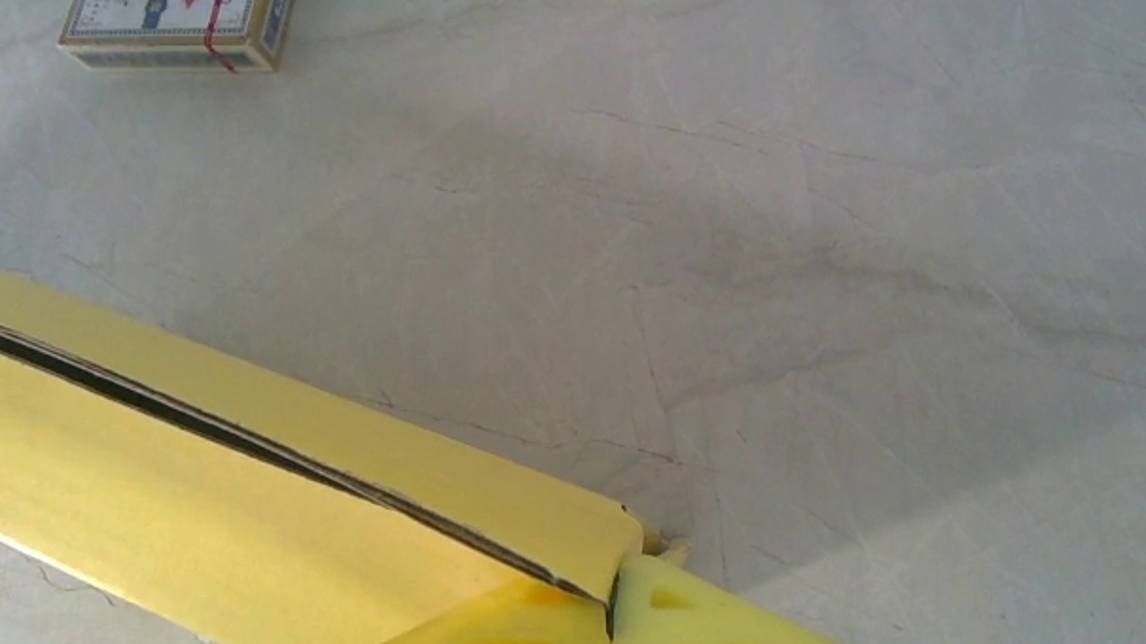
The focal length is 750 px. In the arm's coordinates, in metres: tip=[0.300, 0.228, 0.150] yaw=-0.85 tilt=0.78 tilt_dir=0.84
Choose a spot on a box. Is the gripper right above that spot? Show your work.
Box: at (228, 487)
Going straight down, the gripper lands at: (665, 578)
Error right in the image ≈ -0.051 m
Error up in the image ≈ 0.014 m
Image right, in the arm's axes = (cos(yaw), sin(yaw)) = (cos(-0.85), sin(-0.85)) = (0.660, -0.751)
Image up, in the arm's axes = (-sin(yaw), cos(yaw)) = (0.751, 0.660)
Move = error right * image right + error up * image up = -0.051 * (0.660, -0.751) + 0.014 * (0.751, 0.660) = (-0.023, 0.048) m
New position = tip + move = (0.300, 0.228) + (-0.023, 0.048) = (0.277, 0.276) m
Length of the move = sqrt((-0.023)^2 + 0.048^2) = 0.053 m
Lined up (within 0.02 m)? 0.053 >= 0.02, so no
